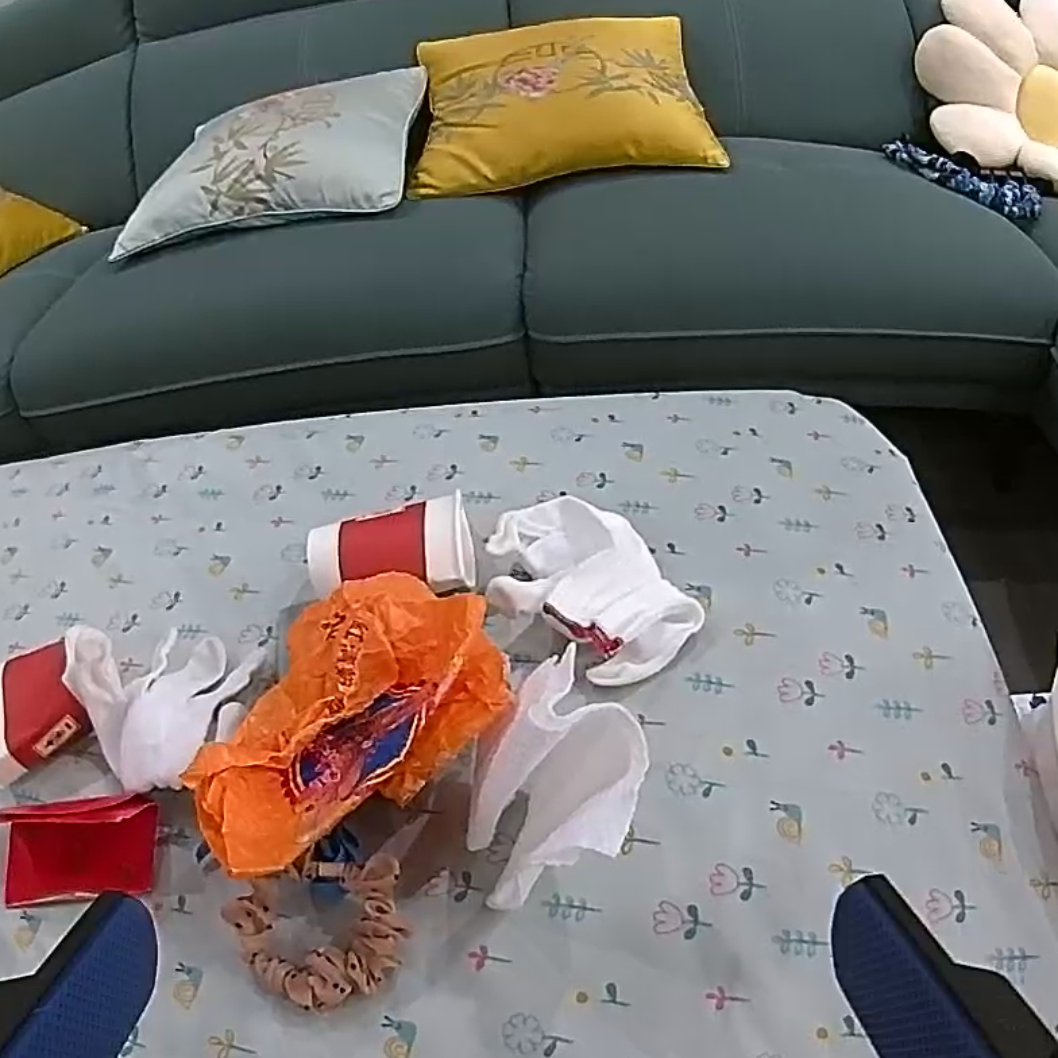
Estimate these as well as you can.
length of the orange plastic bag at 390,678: 15.0 cm.
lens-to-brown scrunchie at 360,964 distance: 31.0 cm.
